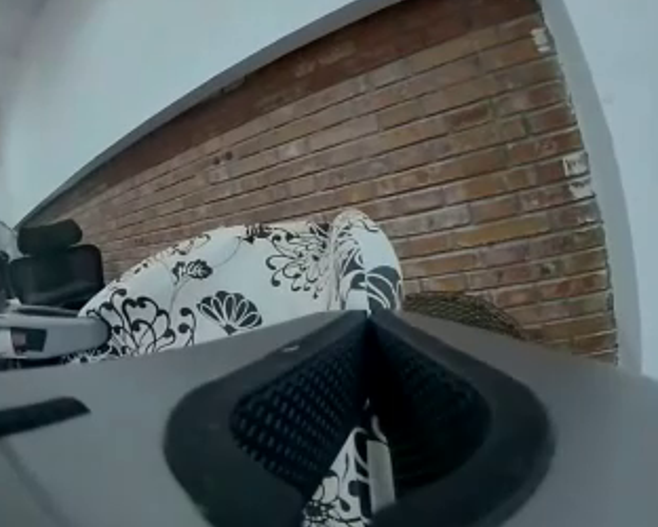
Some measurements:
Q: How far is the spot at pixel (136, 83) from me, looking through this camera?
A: Estimated at 111.4 cm.
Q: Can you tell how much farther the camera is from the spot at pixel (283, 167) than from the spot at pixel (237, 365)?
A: The spot at pixel (283, 167) is 92.5 cm farther back.
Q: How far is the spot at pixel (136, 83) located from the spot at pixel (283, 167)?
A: Straight line: 79.7 cm.
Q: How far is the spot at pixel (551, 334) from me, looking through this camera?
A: The camera is 76.5 cm from the spot at pixel (551, 334).
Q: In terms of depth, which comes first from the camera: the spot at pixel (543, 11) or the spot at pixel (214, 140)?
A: The spot at pixel (543, 11) is closer to the camera.
